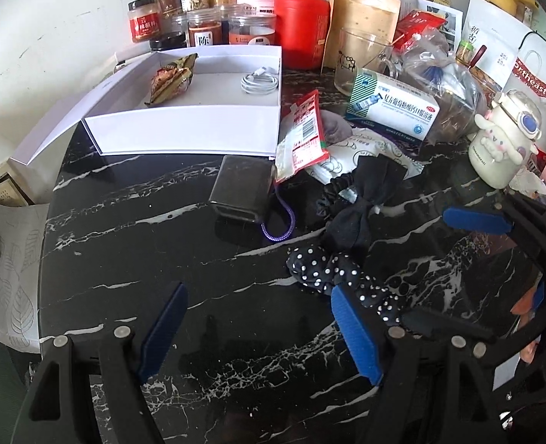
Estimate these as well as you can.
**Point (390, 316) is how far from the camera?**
14.0 centimetres.

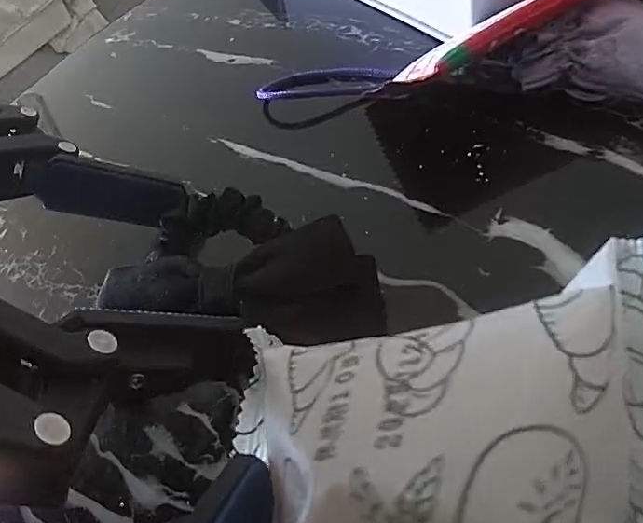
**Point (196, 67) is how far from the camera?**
29.2 centimetres.

